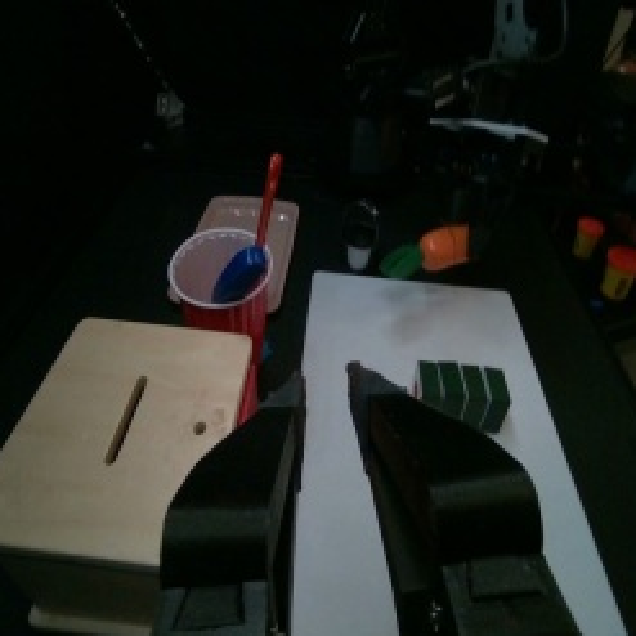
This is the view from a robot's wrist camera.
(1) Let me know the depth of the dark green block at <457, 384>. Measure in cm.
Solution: 38.0
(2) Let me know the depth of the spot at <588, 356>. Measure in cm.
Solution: 46.1
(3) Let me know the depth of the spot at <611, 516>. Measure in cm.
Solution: 35.5
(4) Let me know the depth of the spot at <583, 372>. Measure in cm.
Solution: 44.8
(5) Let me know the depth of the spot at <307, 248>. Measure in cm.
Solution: 56.3
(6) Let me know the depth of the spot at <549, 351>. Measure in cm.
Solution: 46.3
